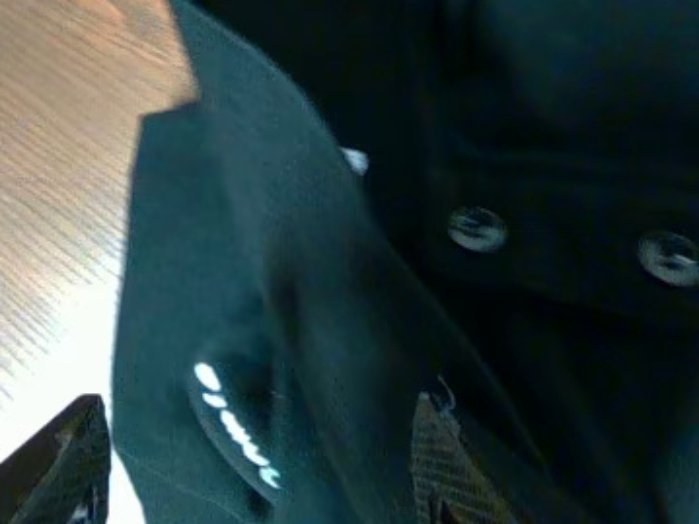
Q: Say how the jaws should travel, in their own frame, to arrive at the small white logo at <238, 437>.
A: Left: 6 mm; down: 71 mm; forward: 74 mm.
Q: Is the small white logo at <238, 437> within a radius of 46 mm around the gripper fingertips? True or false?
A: False.
